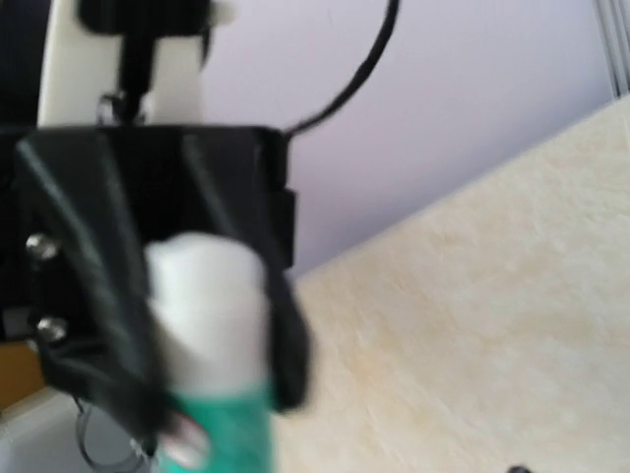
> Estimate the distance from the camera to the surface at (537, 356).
approximately 42.9 cm
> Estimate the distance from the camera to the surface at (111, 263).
approximately 8.4 cm
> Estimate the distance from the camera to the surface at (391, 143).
approximately 72.3 cm
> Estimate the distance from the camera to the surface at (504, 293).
approximately 51.3 cm
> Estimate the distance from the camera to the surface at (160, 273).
approximately 7.7 cm
